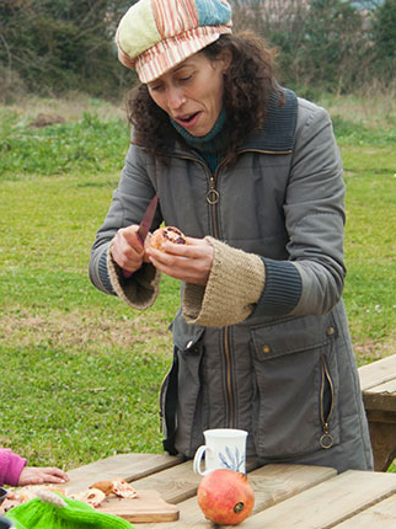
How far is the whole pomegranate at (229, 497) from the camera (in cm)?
246.3
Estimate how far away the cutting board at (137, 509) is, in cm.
258.8
